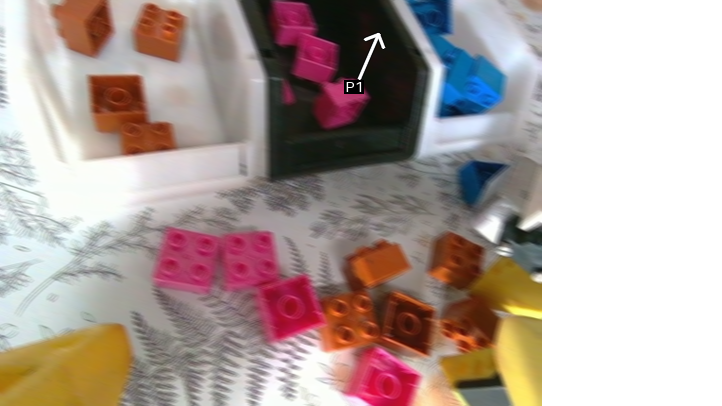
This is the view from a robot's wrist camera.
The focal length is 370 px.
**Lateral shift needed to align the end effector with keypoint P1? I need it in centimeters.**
5.3 centimetres right

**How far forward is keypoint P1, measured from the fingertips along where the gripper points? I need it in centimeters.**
24.2 centimetres

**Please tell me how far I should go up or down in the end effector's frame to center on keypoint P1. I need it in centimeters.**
6.7 centimetres up

